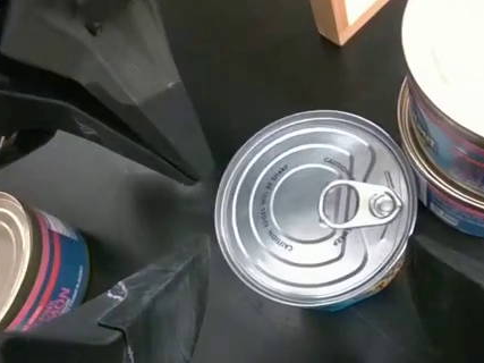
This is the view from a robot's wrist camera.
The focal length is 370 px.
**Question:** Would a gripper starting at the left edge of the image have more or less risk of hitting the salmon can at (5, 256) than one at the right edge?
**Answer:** more

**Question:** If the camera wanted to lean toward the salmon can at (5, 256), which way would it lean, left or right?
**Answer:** left

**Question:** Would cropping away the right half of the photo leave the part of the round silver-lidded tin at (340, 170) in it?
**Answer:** no

